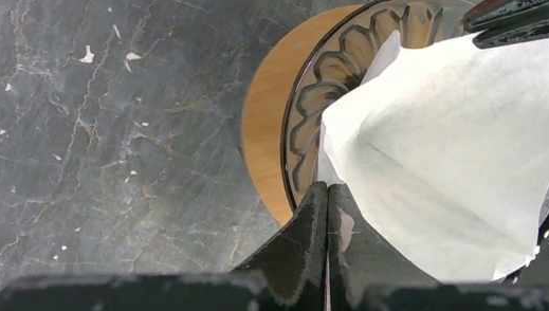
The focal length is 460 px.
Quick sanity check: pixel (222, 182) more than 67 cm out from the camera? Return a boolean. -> false
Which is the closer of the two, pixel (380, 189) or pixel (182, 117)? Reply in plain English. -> Of pixel (380, 189) and pixel (182, 117), nearest the camera position is pixel (380, 189).
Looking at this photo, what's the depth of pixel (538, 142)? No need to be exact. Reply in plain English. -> The range from the camera to pixel (538, 142) is 16 cm.
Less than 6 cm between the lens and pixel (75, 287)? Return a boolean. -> true
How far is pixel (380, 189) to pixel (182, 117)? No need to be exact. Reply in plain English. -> The real-world distance between pixel (380, 189) and pixel (182, 117) is approximately 17 cm.
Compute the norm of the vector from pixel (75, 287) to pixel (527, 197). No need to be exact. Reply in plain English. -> The straight-line distance between pixel (75, 287) and pixel (527, 197) is 16 cm.
